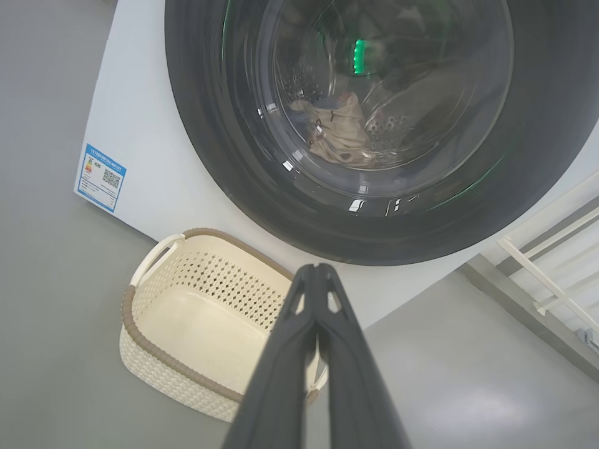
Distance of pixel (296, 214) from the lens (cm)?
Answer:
43.6 cm
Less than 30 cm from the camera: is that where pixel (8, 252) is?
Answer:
No
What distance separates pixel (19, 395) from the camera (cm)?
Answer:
35.7 cm
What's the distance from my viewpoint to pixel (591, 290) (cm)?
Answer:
151.8 cm
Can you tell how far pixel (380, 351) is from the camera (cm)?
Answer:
75.8 cm
